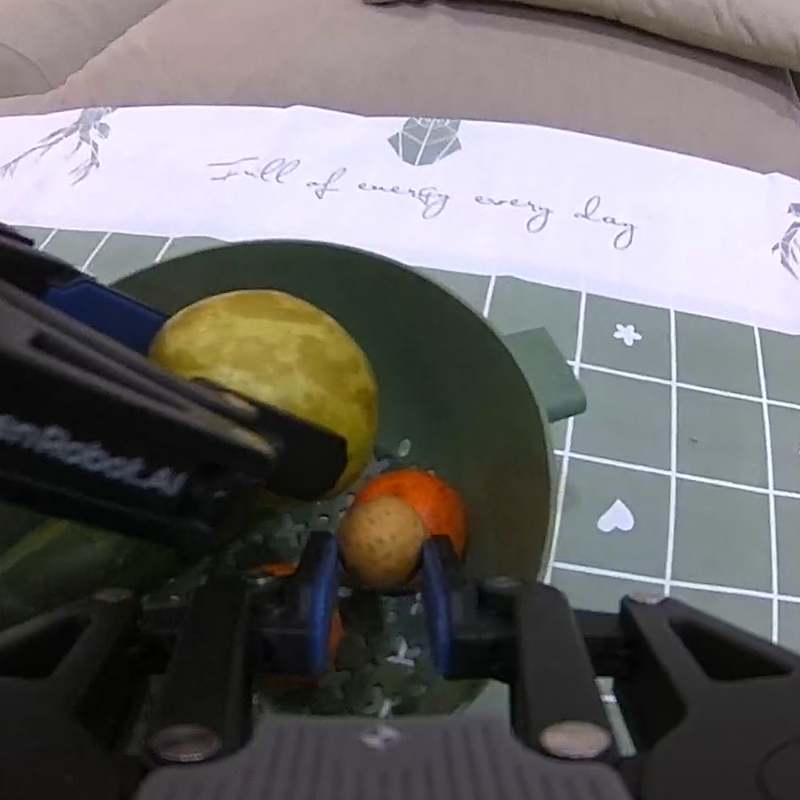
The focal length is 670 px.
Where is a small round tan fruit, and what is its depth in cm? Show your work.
Position in the image: (378, 534)
Edges: (371, 499), (395, 586)
Size in pixels = √((395 - 371)² + (586 - 499)²) = 90 px
Real size ≈ 2.1 cm
Depth = focal length · real size / size in pixels = 670 · 2.1 / 90 = 15.6 cm
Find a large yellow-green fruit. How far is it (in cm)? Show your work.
Position in the image: (269, 345)
Edges: (194, 303), (375, 438)
Size in pixels = √((375 - 194)² + (438 - 303)²) = 226 px
Real size ≈ 6.2 cm
Depth = focal length · real size / size in pixels = 670 · 6.2 / 226 = 18.4 cm
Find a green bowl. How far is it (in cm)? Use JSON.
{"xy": [471, 398], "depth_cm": 22.4}
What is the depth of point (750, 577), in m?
0.229
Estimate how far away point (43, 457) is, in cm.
7.8
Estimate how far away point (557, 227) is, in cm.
35.8
